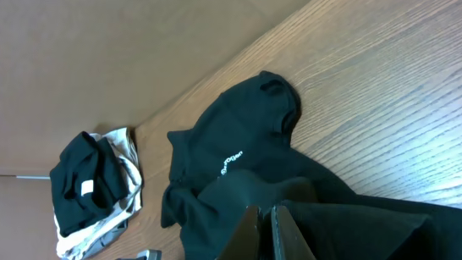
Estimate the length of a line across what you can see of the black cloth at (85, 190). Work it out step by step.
Physical size ≈ 19.3 cm
Edges: (66, 147), (99, 220)
Apparent size = √((99 − 66)² + (220 − 147)²) = 80 px
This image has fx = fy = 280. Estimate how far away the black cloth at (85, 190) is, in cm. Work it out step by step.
Depth = focal length × physical size / apparent size = 280 × 19.3 / 80 = 67.5 cm
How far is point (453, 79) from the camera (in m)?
0.344
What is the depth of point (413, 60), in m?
0.379
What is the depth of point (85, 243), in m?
0.656
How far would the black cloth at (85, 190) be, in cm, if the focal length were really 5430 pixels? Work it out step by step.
Depth = focal length × physical size / apparent size = 5430 × 19.3 / 80 = 1310.0 cm
